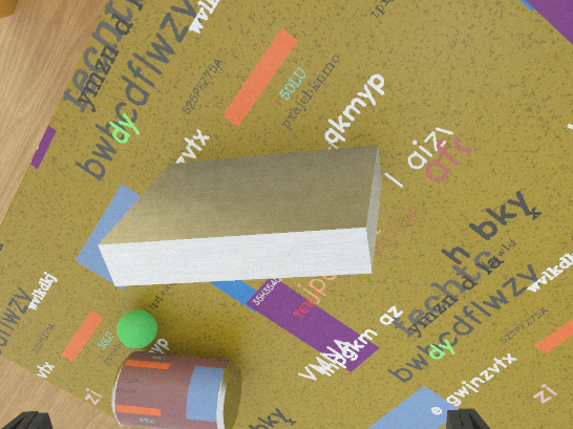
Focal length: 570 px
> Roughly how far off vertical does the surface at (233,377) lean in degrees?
1 degree
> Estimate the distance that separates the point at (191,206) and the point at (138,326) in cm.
20cm
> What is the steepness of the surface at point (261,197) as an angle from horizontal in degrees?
90 degrees
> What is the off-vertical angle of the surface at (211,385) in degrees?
27 degrees
